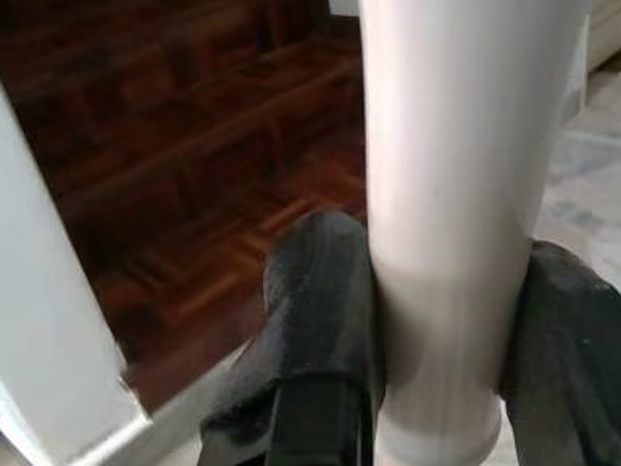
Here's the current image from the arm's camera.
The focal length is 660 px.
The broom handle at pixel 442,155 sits 2.6 inches from the camera.
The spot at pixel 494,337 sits 3.3 inches from the camera.
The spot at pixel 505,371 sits 3.7 inches from the camera.
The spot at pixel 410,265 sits 3.0 inches from the camera.
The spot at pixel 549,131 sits 2.7 inches from the camera.
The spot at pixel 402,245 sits 3.0 inches from the camera.
